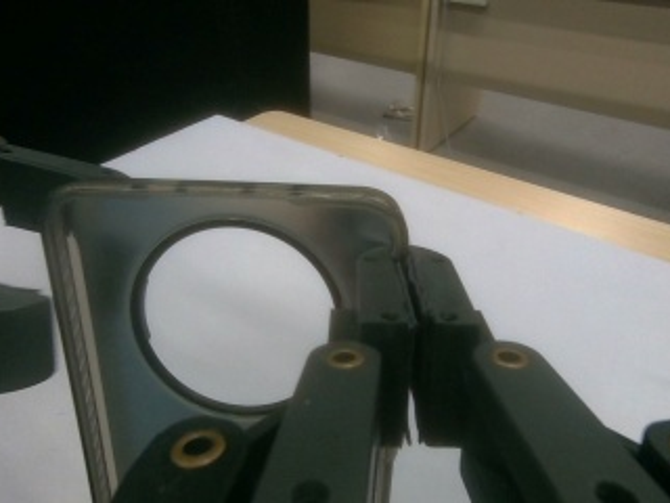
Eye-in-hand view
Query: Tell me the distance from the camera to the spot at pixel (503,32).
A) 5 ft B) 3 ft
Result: A
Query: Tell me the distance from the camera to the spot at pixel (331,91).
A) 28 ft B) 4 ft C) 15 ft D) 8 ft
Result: D
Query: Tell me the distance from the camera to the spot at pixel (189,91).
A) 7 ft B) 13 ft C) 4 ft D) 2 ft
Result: C
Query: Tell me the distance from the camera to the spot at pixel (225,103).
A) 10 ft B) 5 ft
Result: B
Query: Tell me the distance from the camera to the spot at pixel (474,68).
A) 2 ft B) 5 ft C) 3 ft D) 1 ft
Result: B
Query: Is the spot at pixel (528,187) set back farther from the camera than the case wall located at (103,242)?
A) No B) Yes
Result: B
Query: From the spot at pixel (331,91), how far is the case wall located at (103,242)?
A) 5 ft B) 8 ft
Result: B
